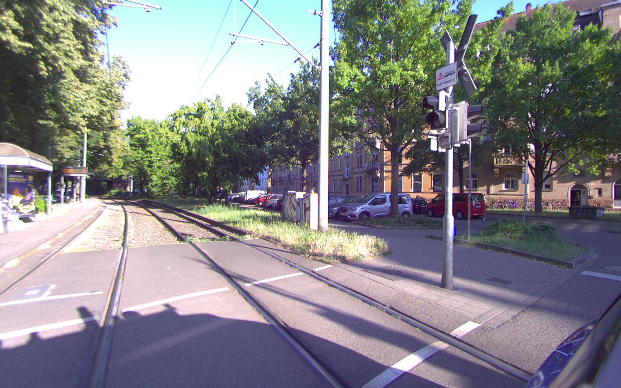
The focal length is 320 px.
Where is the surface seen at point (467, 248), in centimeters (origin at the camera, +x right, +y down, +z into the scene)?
(443, 154, 880)

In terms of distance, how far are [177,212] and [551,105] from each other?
97.5ft

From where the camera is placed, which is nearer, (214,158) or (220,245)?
(220,245)

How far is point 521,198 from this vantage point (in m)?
34.7

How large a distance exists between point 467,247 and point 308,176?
60.3 m

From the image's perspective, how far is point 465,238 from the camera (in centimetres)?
1001

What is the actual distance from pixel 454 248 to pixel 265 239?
544 centimetres

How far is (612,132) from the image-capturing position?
18.1m

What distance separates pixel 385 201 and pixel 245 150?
46.2 feet

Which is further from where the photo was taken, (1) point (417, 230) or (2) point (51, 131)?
(2) point (51, 131)

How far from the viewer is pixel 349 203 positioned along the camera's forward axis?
1795 cm

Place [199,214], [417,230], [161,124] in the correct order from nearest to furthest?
[417,230]
[199,214]
[161,124]

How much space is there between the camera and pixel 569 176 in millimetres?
32680

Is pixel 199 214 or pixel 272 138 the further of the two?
pixel 272 138

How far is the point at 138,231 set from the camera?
1317 centimetres

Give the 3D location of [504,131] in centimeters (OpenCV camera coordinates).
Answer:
(1490, -427, 2416)

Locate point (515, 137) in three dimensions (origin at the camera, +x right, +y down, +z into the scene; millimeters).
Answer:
(14461, -3520, 22176)

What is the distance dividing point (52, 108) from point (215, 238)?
420 inches

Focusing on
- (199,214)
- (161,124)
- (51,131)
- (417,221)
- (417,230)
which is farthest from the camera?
(51,131)

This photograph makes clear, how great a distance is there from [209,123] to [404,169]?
21137 millimetres

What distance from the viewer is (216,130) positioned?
28.7 m

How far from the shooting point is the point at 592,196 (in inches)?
1246

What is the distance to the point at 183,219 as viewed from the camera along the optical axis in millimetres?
19046
